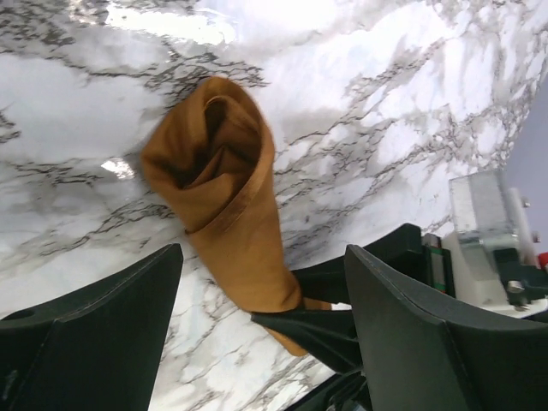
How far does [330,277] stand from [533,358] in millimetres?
193

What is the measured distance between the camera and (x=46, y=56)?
0.126 metres

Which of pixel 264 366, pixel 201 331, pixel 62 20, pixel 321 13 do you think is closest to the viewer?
pixel 62 20

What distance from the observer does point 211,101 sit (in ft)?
0.532

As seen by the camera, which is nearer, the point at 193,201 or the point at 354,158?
the point at 193,201

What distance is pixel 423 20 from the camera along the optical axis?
26.4 centimetres

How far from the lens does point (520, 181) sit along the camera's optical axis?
0.585 meters

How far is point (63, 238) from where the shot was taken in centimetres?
15.8

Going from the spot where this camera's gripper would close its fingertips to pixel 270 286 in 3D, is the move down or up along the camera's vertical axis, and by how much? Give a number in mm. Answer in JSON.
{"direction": "down", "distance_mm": 30}

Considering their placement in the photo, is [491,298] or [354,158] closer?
[491,298]

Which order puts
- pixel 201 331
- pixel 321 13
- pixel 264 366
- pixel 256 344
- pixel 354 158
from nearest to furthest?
pixel 321 13, pixel 201 331, pixel 354 158, pixel 256 344, pixel 264 366

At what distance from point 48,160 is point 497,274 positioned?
201mm

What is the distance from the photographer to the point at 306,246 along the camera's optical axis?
29.1cm

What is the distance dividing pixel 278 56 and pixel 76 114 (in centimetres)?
11.1

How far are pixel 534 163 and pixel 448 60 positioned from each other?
1.251ft

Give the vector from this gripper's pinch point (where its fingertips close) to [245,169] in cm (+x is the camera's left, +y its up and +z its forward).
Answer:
(1.0, 3.9, 2.6)

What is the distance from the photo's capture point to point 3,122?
12.6 centimetres

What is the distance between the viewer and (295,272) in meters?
0.250

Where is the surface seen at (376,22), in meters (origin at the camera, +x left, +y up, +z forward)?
(-0.070, 0.130, 0.231)

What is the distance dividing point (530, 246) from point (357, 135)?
0.160 m

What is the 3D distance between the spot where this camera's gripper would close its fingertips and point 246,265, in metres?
0.051

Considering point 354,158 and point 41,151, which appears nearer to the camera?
point 41,151

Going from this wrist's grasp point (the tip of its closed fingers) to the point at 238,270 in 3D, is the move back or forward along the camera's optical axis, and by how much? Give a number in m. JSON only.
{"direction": "forward", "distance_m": 0.049}

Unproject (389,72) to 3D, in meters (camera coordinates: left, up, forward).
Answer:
(-0.089, 0.108, 0.263)

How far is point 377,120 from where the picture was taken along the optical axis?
280 millimetres

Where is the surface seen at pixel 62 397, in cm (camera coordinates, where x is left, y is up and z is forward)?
(4.5, -3.9, 6.9)

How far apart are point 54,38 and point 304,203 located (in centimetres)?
18.5
